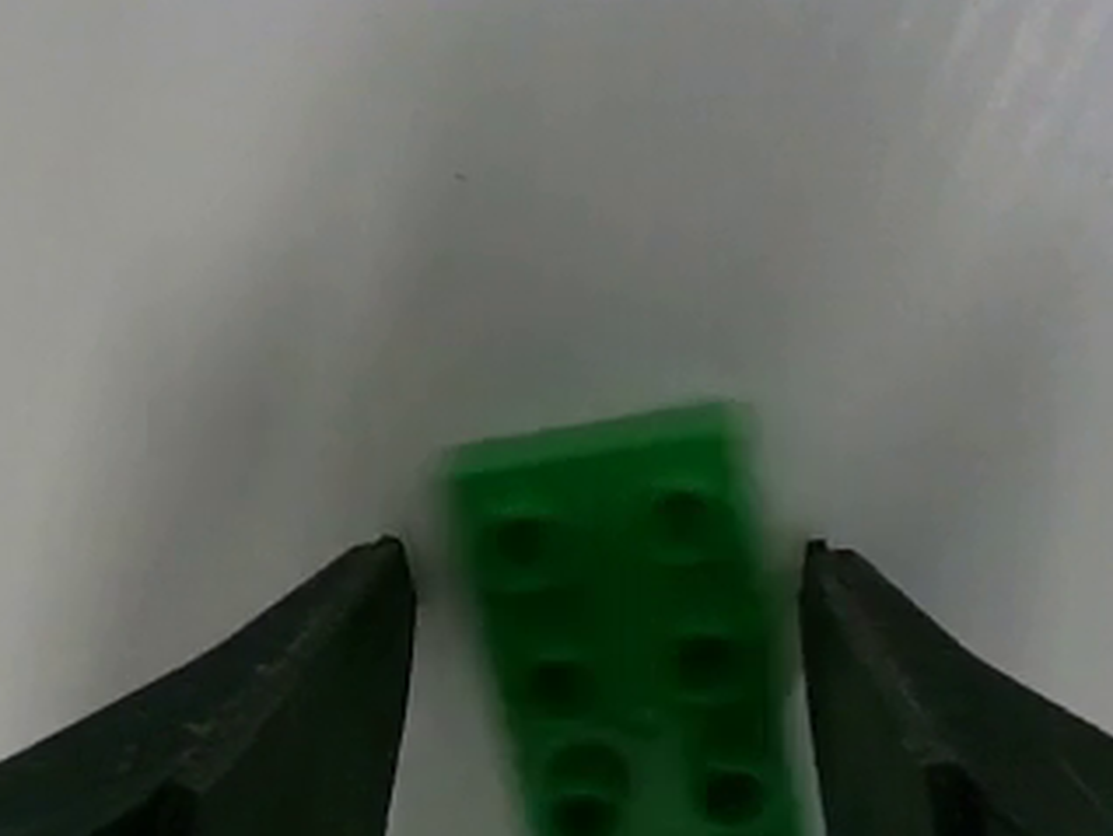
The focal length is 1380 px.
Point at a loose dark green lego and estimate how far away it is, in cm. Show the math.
Position in the image: (621, 704)
Edges: (501, 715), (781, 668)
Size in the image = √((781 − 501)² + (715 − 668)²) = 284 px
Real size ≈ 3.0 cm
Depth = focal length × real size / size in the image = 1380 × 3.0 / 284 = 14.6 cm
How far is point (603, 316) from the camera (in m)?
0.143
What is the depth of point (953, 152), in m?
0.138
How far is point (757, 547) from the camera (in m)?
0.140
